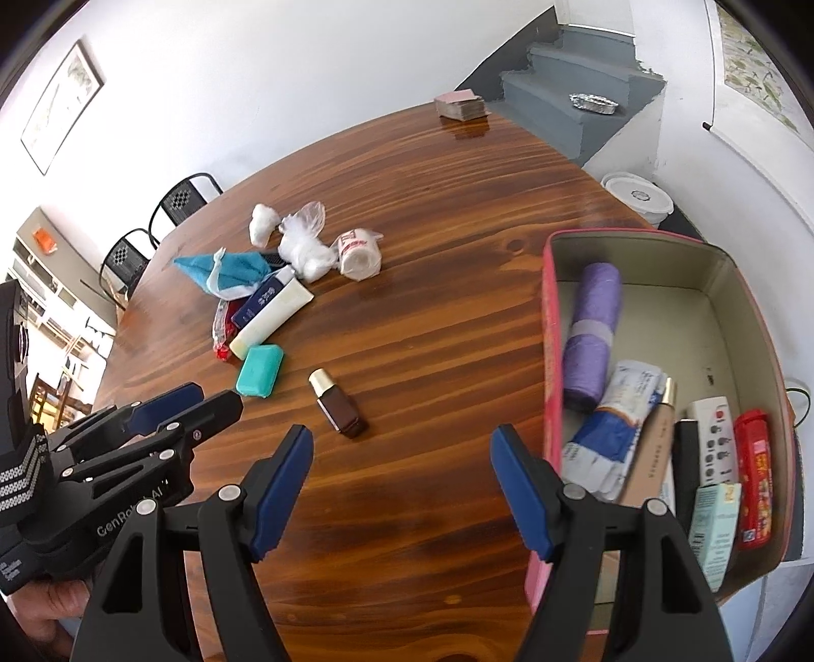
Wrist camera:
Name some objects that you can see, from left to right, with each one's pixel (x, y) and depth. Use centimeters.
black folding chair: [184, 199]; 151.3 cm
blue drawstring pouch: [223, 275]; 30.4 cm
red package: [224, 330]; 30.7 cm
teal soap box: [257, 377]; 26.2 cm
white tube: [293, 296]; 30.7 cm
dark red bottle: [338, 407]; 21.7 cm
white plastic-wrapped roll: [359, 254]; 28.0 cm
purple trash bag roll: [586, 357]; 16.8 cm
blue white tissue pack: [598, 458]; 12.6 cm
beige cosmetic tube: [645, 479]; 12.0 cm

